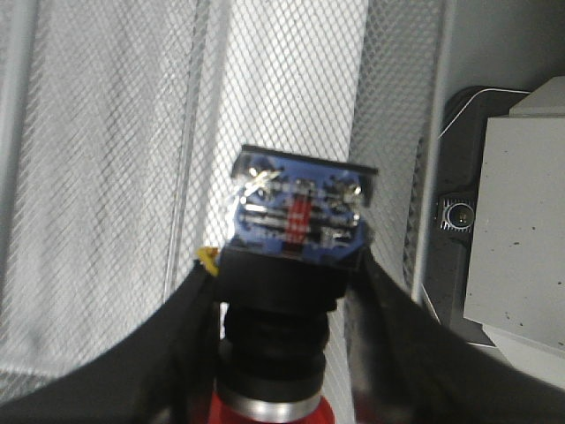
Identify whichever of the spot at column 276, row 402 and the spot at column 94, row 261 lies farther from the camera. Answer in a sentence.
The spot at column 94, row 261 sits farther back.
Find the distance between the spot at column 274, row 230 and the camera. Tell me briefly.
Depth: 0.11 metres.
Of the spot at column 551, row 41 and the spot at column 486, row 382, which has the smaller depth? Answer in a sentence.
The spot at column 486, row 382 is nearer.
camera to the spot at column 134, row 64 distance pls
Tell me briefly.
0.28 metres or so.
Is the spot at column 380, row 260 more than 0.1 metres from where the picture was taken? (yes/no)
yes
